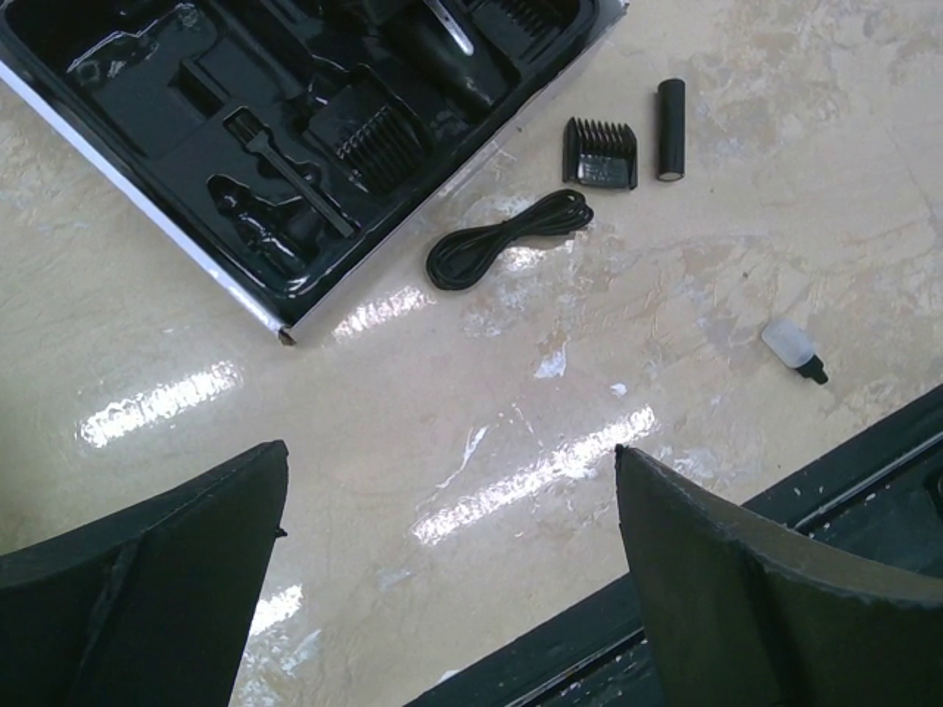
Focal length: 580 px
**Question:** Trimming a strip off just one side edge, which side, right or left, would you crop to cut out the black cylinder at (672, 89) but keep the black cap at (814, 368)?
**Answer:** left

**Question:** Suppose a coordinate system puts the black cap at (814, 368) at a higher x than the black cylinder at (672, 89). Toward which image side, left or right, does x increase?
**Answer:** right

